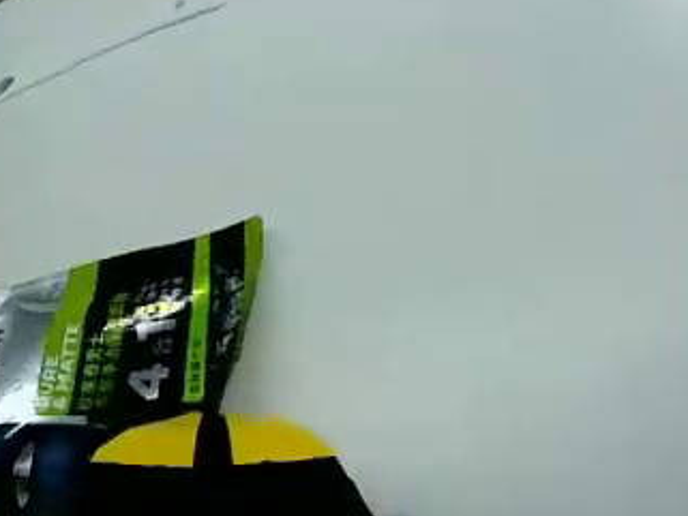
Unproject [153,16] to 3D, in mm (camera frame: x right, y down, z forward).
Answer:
(-157, -214, 328)

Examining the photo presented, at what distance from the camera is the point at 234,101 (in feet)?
0.740

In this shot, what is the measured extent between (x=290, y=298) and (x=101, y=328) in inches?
2.88

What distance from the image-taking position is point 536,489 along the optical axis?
0.108 meters

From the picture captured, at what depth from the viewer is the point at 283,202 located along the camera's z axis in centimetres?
18.0

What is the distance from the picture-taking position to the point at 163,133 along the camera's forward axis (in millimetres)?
222

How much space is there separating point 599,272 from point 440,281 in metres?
0.059

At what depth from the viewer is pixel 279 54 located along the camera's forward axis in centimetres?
24.5

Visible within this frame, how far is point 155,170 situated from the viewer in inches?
8.10

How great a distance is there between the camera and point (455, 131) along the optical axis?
186mm

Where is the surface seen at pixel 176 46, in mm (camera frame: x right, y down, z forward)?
(-113, -153, 281)

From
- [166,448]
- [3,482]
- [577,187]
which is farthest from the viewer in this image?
[577,187]

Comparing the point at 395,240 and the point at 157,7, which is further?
the point at 157,7

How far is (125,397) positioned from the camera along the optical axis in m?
0.135

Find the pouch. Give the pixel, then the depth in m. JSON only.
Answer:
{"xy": [125, 332], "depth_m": 0.149}

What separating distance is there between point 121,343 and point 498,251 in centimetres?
13.8

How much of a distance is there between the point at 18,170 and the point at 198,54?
14.7 centimetres
